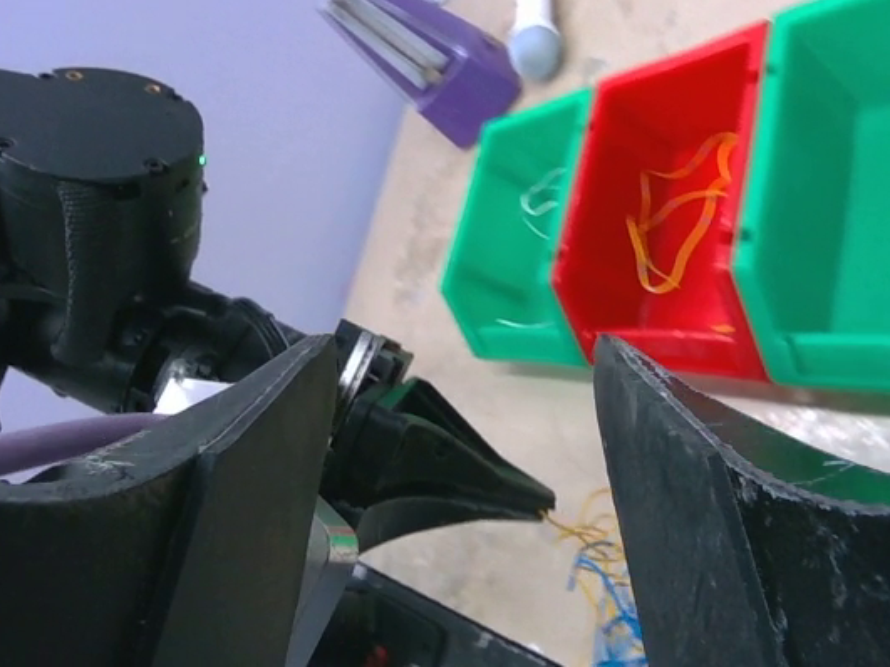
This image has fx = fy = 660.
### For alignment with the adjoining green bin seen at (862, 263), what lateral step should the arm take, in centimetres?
right: 19.9 cm

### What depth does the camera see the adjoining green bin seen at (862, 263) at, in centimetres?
32.8 cm

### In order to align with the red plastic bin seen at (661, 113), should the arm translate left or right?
right

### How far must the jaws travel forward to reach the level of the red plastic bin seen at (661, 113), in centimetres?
26.7 cm

